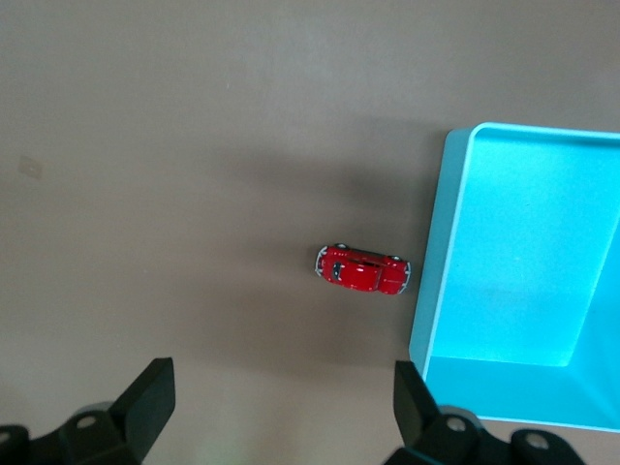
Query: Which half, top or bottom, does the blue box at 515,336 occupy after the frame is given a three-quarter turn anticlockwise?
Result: bottom
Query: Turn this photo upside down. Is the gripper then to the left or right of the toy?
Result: right
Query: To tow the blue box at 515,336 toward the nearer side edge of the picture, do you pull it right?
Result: yes
